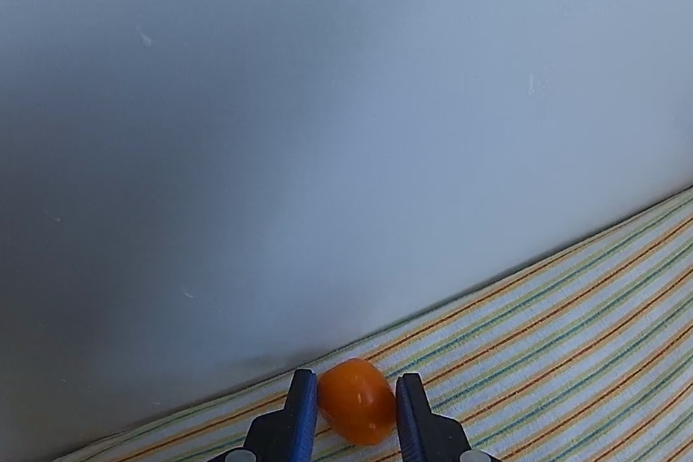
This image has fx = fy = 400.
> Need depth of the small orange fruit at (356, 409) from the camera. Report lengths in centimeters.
11.3 cm
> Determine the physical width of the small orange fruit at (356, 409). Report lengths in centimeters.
2.2 cm
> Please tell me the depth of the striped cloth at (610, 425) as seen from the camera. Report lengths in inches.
3.8 in
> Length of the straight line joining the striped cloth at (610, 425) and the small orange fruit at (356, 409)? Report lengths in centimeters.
7.8 cm
